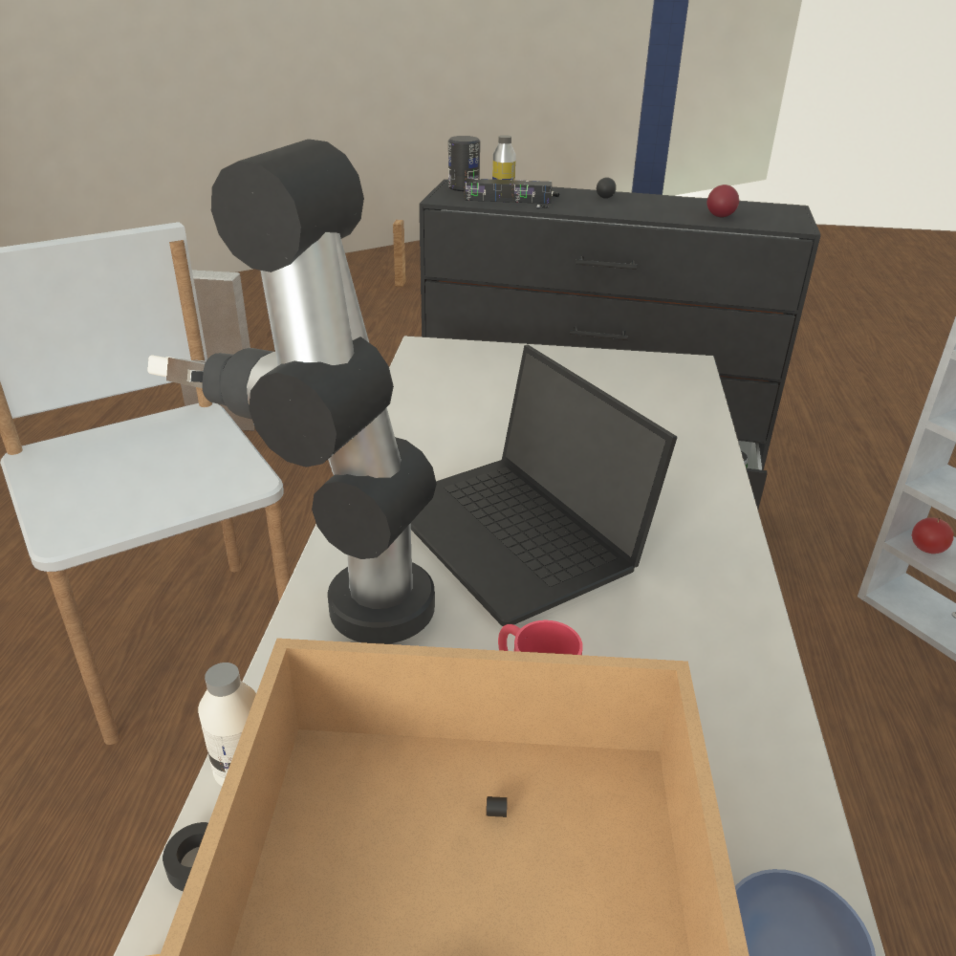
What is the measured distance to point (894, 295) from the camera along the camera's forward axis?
3749mm

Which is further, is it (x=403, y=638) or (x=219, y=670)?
(x=403, y=638)

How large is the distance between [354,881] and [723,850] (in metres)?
0.319

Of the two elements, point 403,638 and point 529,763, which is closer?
point 529,763

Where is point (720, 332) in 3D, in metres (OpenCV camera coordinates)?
(0.538, -0.323, 1.853)

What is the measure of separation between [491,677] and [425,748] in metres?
0.114

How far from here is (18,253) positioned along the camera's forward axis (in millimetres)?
1487

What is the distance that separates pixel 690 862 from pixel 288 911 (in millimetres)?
343

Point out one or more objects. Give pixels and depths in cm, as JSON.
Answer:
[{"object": "laptop", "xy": [551, 497], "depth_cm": 121.9}]

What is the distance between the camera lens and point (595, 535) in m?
1.147

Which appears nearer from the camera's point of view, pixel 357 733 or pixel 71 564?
pixel 357 733

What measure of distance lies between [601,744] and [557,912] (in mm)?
183

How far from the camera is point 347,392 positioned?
2.579 ft

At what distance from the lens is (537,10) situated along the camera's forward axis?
405.5cm

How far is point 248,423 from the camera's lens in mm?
2621

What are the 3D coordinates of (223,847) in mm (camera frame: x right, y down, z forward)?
(-197, 286, 647)

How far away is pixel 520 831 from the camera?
77.8 centimetres

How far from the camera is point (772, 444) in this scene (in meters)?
2.632
